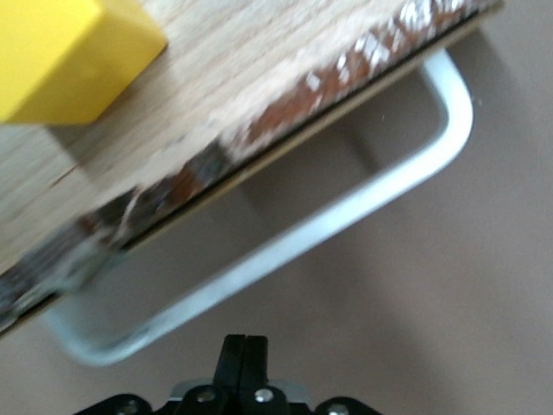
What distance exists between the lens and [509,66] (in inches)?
10.13

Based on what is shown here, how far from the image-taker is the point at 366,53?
98mm

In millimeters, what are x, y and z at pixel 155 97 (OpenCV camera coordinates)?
(-48, -44, 177)

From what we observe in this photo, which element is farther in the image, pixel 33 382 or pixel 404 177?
pixel 33 382

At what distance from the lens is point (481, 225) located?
0.902 ft

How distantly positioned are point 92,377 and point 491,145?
12.91 inches

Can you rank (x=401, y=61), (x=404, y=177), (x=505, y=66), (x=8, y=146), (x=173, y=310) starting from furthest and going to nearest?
(x=505, y=66), (x=8, y=146), (x=173, y=310), (x=404, y=177), (x=401, y=61)

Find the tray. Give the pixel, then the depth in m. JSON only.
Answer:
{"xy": [268, 31], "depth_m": 0.165}

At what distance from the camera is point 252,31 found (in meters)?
0.17

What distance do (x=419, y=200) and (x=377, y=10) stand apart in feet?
0.48

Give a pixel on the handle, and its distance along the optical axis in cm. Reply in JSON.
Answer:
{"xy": [360, 205], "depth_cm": 14.4}

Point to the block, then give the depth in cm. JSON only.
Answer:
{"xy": [28, 20], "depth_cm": 12.5}

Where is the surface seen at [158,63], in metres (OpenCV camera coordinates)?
(-0.047, -0.057, 0.174)

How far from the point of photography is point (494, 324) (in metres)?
0.28

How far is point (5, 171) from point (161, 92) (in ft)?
0.27

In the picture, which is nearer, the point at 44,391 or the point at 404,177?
the point at 404,177

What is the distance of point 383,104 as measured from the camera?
274 millimetres

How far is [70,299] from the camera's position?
17.5cm

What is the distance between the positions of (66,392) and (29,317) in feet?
0.76

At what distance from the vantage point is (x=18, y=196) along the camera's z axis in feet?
0.64
